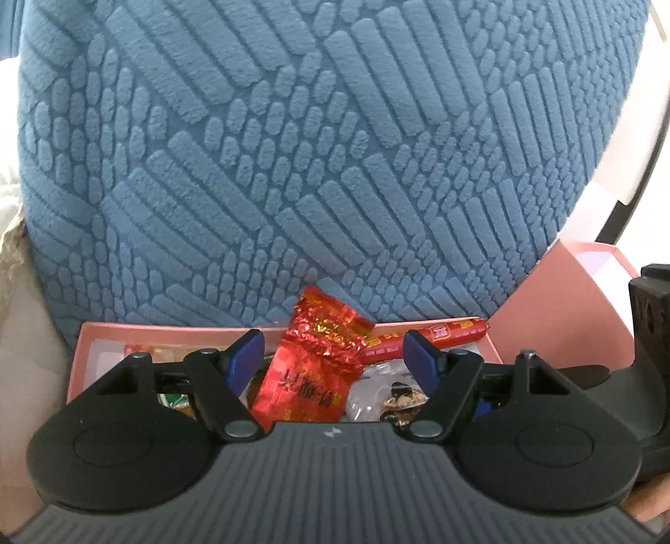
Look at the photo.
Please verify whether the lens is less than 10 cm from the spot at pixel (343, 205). No
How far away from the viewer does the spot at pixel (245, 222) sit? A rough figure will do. Approx. 14 cm
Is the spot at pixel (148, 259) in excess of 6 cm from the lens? Yes
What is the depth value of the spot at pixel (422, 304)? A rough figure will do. Approx. 22 cm
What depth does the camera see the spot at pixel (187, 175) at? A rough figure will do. Approx. 11 cm
